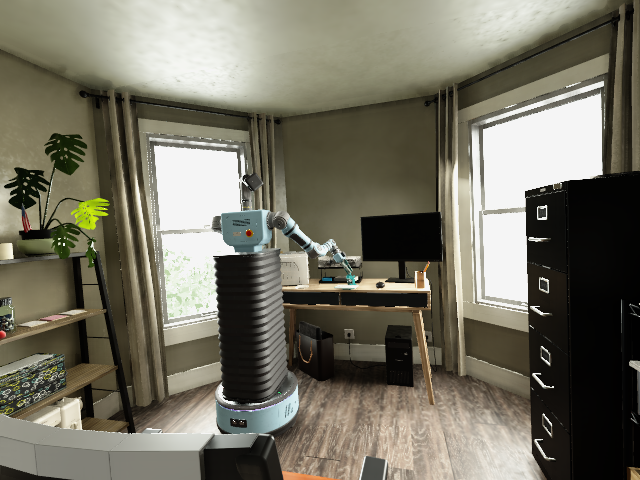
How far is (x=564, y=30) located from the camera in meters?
1.677

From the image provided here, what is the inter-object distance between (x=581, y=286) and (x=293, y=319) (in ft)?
6.456

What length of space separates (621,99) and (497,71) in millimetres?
693

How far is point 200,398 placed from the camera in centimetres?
222.2

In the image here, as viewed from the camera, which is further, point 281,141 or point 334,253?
point 281,141

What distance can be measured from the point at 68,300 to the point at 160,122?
4.372 feet

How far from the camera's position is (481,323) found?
7.335 ft

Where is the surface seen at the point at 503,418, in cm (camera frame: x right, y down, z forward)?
(109.4, 106.4, 181.6)

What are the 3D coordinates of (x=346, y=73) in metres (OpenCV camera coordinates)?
(0.176, -1.103, 2.018)

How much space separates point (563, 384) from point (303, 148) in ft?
7.660

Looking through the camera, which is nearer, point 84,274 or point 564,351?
point 564,351

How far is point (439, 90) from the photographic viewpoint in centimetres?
225.5

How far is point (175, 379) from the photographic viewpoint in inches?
90.60

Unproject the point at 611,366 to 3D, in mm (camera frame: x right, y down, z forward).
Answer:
(1062, 461, 1110)

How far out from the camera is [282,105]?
248.2 cm

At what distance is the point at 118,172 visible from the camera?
6.634 ft

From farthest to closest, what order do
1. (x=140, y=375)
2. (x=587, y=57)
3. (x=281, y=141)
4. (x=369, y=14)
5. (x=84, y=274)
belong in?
(x=281, y=141)
(x=140, y=375)
(x=84, y=274)
(x=587, y=57)
(x=369, y=14)

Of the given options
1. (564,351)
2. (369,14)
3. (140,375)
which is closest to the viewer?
(564,351)

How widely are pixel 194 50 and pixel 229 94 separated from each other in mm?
560

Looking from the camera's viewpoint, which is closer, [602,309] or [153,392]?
[602,309]

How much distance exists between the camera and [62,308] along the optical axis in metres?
1.802

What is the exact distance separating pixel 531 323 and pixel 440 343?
1.161 m

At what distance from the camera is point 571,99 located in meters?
1.764
